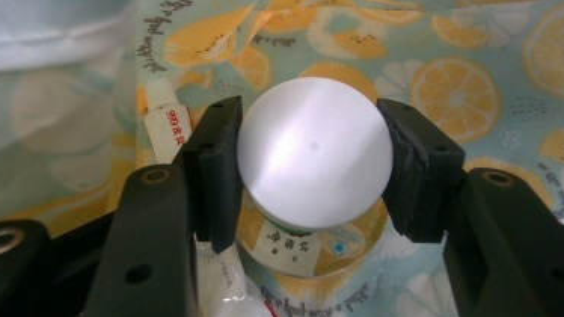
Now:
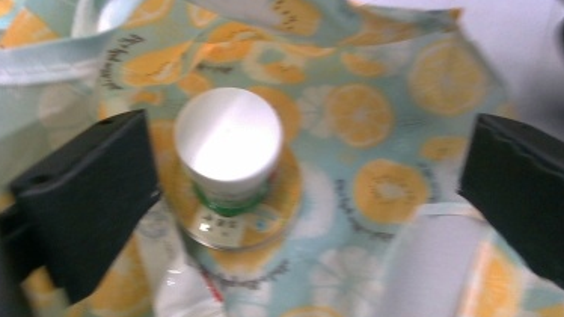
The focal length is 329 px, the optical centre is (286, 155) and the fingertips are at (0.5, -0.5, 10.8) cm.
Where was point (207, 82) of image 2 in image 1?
[265, 57]
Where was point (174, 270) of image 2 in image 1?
[231, 299]
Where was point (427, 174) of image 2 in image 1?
[551, 179]
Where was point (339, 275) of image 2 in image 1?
[433, 308]
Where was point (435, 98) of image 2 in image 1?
out of view
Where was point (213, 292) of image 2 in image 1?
out of view
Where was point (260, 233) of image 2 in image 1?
[338, 258]
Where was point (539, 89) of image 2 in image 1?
out of view
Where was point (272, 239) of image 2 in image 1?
[351, 262]
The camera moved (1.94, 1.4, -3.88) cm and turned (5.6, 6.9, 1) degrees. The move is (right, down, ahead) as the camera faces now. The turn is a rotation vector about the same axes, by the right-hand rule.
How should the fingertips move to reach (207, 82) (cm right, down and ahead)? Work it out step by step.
Match in image 1: (265, 57)
Lens distortion: small
Without the rotation = (265, 57) rotated by (-5.6, -6.9, -1) degrees = (224, 91)
Parallax in x = 224 - 207 = 17 px
Pixels from centre = 224 - 286 = -62 px
Depth = (focal length * move right - pixels from centre * move ahead) / parallax = (329 * 1.94 - (-62) * (-3.88)) / 17 = (638.26 - 240.56) / 17 = 397.7 / 17 = 23.4 cm
Right of the camera = (x - centre x) * depth / focal length = (207 - 286) * 23.4 / 329 = -5.6 cm
Down from the camera = (y - centre y) * depth / focal length = (82 - 155) * 23.4 / 329 = -5.2 cm
Offset = (right, down, depth) - fingertips = (-5.6, -5.2, 23.4) - (0.5, -0.5, 10.8) = (-6.1, -4.7, 12.6) cm
Would closing now pinch that exact spot? no
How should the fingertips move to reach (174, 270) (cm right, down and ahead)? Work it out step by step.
Match in image 1: (231, 299)
Lens distortion: small
Without the rotation = (231, 299) rotated by (-5.6, -6.9, -1) degrees = (188, 345)
Parallax in y = 345 - 270 = 75 px
Pixels from centre = 345 - 155 = 190 px
Depth = (focal length * move down - pixels from centre * move ahead) / parallax = (329 * 1.4 - 190 * (-3.88)) / 75 = (460.6 - (-737.2)) / 75 = 1197.8 / 75 = 16.0 cm
Right of the camera = (x - centre x) * depth / focal length = (174 - 286) * 16.0 / 329 = -5.4 cm
Down from the camera = (y - centre y) * depth / focal length = (270 - 155) * 16.0 / 329 = 5.6 cm
Offset = (right, down, depth) - fingertips = (-5.4, 5.6, 16.0) - (0.5, -0.5, 10.8) = (-5.9, 6.1, 5.2) cm
Would closing now pinch that exact spot? no
